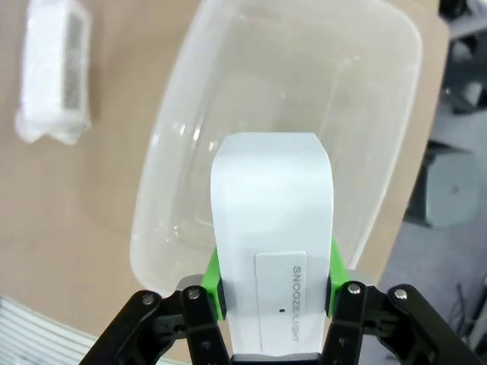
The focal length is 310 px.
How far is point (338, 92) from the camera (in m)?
0.36
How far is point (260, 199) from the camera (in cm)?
11.8
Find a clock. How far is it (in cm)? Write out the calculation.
Pixel: (270, 213)
Edges: (216, 246), (331, 246)
Size in pixels = 331 - 216 = 115 px
Real size ≈ 4.7 cm
Depth = focal length * real size / size in pixels = 310 * 4.7 / 115 = 12.7 cm
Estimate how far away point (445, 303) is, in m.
1.51
